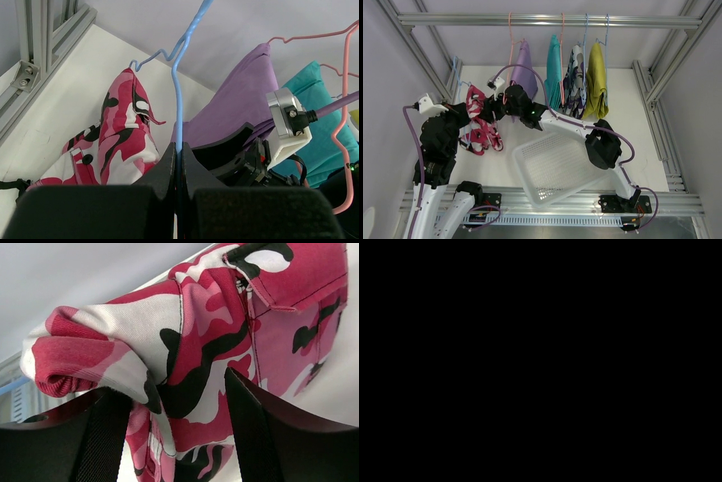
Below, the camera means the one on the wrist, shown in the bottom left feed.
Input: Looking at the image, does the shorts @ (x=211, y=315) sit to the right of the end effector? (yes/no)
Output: yes
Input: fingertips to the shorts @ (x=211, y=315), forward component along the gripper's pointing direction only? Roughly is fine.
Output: ~1 inch
